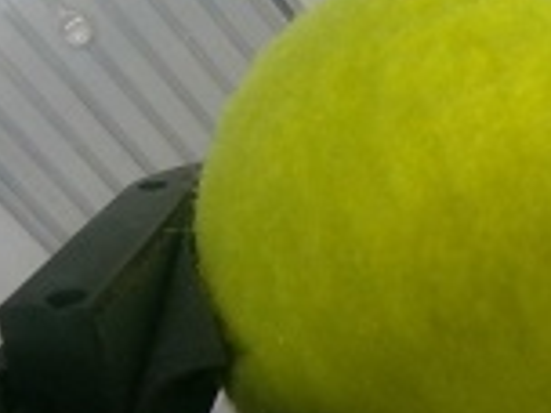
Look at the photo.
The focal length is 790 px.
pixel [215, 277] z-depth	72 millimeters
viewer distance to pixel [146, 327]	79 millimeters
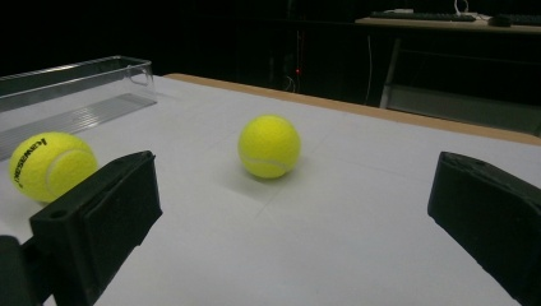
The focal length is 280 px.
pixel [209, 292] z-depth	186 millimeters
viewer distance to pixel [322, 151]	351 millimeters
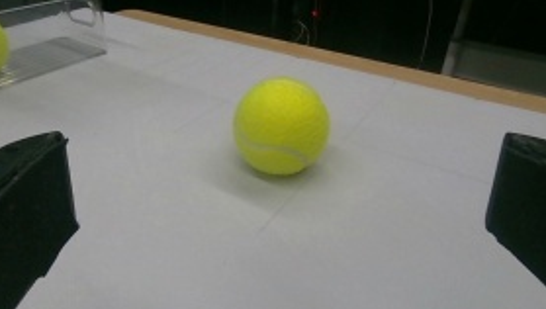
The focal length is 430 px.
pixel [464, 143] z-depth	355 millimeters
viewer distance to pixel [134, 151]	317 millimeters
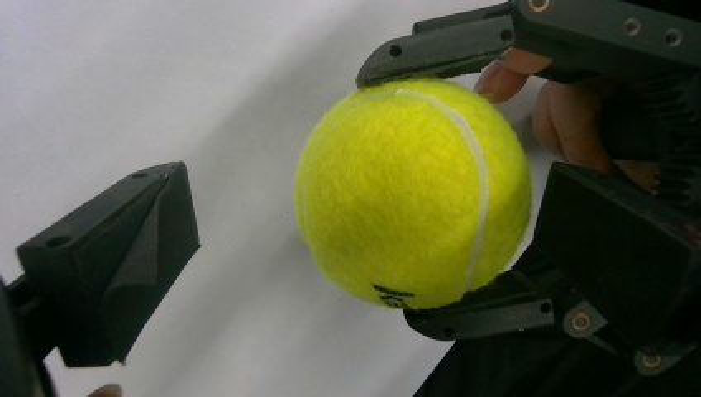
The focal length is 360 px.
pixel [58, 161] z-depth	142 millimeters
viewer distance to pixel [381, 133]	95 millimeters
